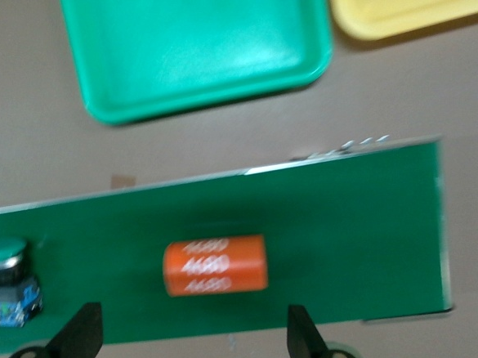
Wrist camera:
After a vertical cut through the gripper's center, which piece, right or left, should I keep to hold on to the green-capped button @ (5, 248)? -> left
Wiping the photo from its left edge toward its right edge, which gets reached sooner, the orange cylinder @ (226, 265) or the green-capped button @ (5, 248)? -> the green-capped button
